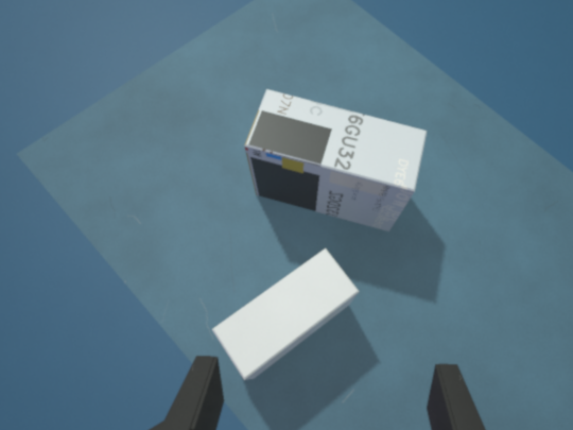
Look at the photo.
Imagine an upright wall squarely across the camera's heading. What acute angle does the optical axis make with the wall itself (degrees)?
About 21°.
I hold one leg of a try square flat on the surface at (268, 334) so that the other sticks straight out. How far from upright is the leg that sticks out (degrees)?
About 0°.
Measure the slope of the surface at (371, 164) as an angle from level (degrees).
About 0°.
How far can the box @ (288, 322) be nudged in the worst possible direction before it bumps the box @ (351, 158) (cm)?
About 3.4 cm.
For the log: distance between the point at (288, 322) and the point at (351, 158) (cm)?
About 8.6 cm.
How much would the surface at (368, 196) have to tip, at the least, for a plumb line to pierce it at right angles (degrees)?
About 90°.
